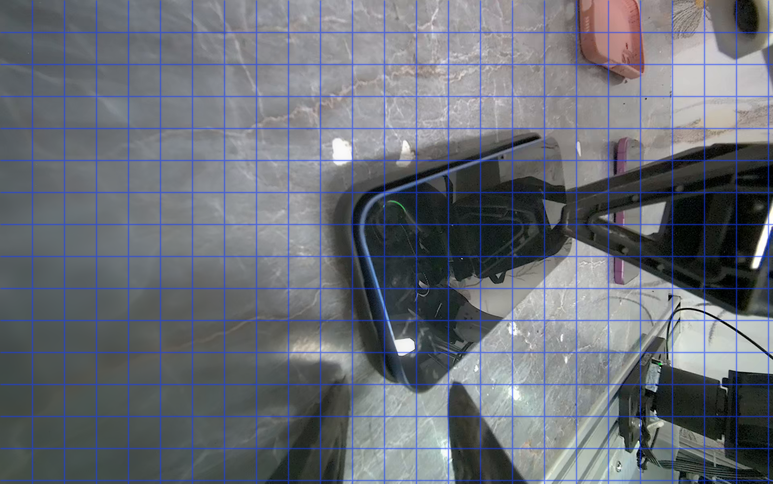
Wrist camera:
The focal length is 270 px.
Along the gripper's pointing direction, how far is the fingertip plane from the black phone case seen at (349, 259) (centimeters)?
2.4 centimeters

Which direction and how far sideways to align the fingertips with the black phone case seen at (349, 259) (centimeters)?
Left 1.6 centimeters

